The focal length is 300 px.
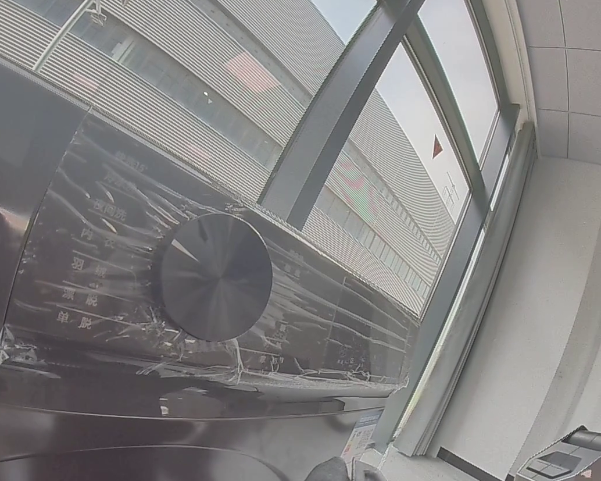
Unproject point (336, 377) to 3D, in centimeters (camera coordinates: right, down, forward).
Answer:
(2.7, 10.6, 21.9)

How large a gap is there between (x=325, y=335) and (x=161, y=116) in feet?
2.393

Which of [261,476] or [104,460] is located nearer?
[104,460]

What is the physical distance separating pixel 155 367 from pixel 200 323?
31 millimetres

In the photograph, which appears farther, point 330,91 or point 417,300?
point 417,300

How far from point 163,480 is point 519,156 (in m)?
2.849

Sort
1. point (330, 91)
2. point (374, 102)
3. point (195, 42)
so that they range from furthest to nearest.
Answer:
point (374, 102) > point (330, 91) > point (195, 42)

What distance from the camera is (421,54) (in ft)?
4.112

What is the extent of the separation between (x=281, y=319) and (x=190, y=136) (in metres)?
0.731

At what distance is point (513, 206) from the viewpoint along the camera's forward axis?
2057mm

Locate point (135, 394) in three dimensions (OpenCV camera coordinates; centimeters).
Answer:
(-8.1, 6.9, 12.3)

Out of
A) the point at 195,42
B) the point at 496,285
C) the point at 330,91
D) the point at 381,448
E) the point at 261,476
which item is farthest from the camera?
the point at 496,285

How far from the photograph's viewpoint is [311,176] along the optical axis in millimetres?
855

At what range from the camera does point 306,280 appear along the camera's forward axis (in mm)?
197

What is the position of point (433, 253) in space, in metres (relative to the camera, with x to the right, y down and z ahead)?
(0.836, 0.065, 1.807)

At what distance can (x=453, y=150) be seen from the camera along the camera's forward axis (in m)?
1.727

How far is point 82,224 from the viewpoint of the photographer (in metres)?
0.105

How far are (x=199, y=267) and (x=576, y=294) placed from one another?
2608 mm

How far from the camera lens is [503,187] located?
6.882 ft

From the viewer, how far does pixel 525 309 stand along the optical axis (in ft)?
6.113

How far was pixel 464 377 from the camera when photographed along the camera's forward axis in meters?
1.947

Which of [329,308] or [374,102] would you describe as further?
[374,102]

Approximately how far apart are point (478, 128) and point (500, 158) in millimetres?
350
